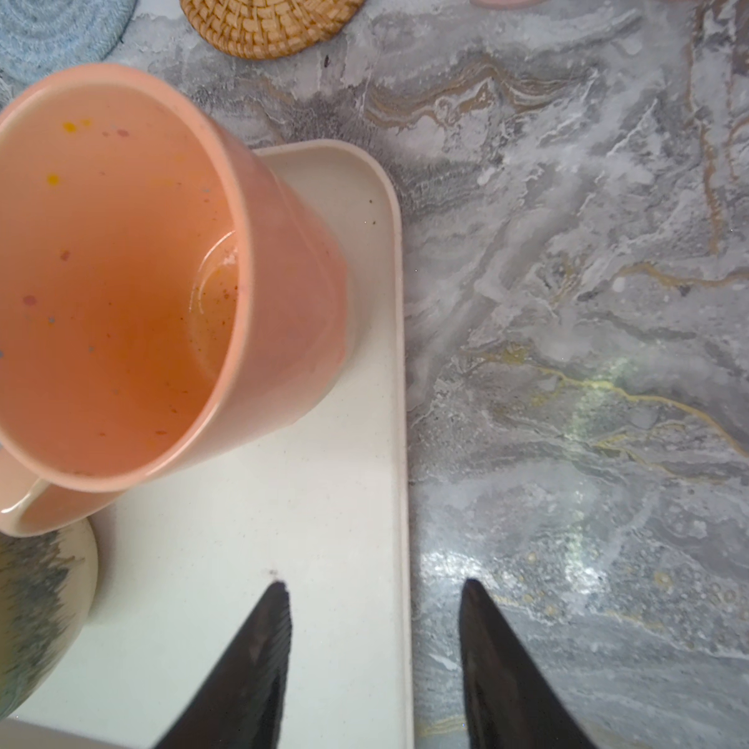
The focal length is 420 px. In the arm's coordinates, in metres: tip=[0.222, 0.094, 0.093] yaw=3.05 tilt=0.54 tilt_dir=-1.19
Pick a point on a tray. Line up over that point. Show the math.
Tray: at (291, 510)
Spot straight below the gripper: (419, 496)
Error right in the image ≈ -0.056 m
Error up in the image ≈ -0.009 m
Image right, in the arm's axes = (cos(yaw), sin(yaw)) = (cos(3.05), sin(3.05)) = (-0.996, 0.091)
Image up, in the arm's axes = (-sin(yaw), cos(yaw)) = (-0.091, -0.996)
Move = error right * image right + error up * image up = -0.056 * (-0.996, 0.091) + (-0.009) * (-0.091, -0.996) = (0.057, 0.004) m
Goal = tip + move = (0.222, 0.094) + (0.057, 0.004) = (0.279, 0.098) m
Distance to move = sqrt(0.057^2 + 0.004^2) = 0.057 m
Lined up before moving (within 0.02 m)? 0.057 >= 0.02, so no
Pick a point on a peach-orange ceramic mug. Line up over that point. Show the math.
Peach-orange ceramic mug: at (145, 276)
Spot straight below the gripper: (419, 496)
Error right in the image ≈ -0.097 m
Error up in the image ≈ 0.082 m
Image right, in the arm's axes = (cos(yaw), sin(yaw)) = (cos(3.05), sin(3.05)) = (-0.996, 0.091)
Image up, in the arm's axes = (-sin(yaw), cos(yaw)) = (-0.091, -0.996)
Move = error right * image right + error up * image up = -0.097 * (-0.996, 0.091) + 0.082 * (-0.091, -0.996) = (0.089, -0.090) m
Goal = tip + move = (0.222, 0.094) + (0.089, -0.090) = (0.311, 0.004) m
Distance to move = sqrt(0.089^2 + (-0.090)^2) = 0.127 m
Lined up before moving (within 0.02 m)? 0.127 >= 0.02, so no
